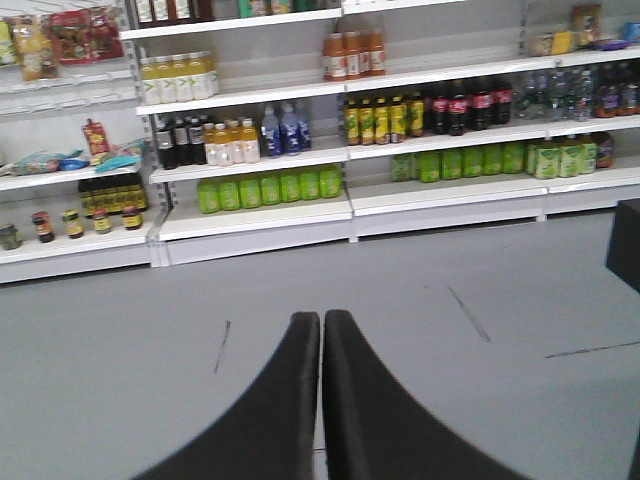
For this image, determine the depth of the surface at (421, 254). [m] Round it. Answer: about 2.2 metres
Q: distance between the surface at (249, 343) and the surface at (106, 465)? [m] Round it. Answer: about 0.6 metres
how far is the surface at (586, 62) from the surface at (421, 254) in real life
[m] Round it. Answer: about 1.1 metres
